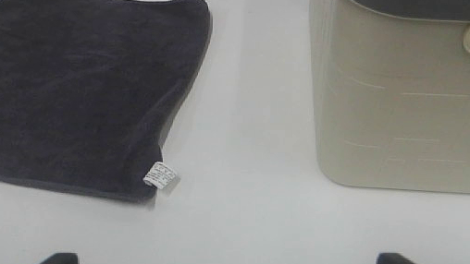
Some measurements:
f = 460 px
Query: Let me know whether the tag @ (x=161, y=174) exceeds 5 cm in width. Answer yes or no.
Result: No.
